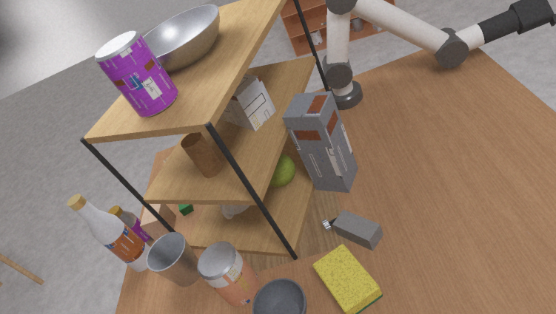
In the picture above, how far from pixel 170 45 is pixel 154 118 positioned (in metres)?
0.226

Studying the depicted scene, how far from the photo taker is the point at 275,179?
0.786m

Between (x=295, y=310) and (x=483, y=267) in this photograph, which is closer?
(x=483, y=267)

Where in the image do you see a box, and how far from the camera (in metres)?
(321, 140), 0.671 metres

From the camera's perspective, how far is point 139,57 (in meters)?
0.504

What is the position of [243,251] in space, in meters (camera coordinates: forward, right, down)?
(0.746, -0.071, 0.193)

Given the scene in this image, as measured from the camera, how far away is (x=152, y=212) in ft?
2.380

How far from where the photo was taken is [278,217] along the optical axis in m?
0.766

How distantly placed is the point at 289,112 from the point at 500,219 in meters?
0.390

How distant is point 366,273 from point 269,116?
0.344 metres

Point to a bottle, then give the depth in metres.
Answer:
[112,233], 0.742 metres

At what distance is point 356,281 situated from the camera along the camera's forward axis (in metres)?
0.588

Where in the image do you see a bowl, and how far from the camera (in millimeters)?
[182,33], 714 millimeters

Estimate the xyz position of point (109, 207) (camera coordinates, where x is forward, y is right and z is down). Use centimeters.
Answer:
(234.9, -109.9, 33.2)

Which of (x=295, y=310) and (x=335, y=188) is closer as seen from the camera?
(x=295, y=310)

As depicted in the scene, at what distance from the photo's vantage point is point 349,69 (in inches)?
34.76

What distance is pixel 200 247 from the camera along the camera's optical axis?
31.40 inches

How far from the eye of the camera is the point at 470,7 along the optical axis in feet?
7.900

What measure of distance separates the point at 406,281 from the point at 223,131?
1.458 feet

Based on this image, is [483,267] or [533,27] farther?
[533,27]

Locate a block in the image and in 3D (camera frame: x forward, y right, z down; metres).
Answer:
[358, 230], at (0.650, 0.142, 0.129)
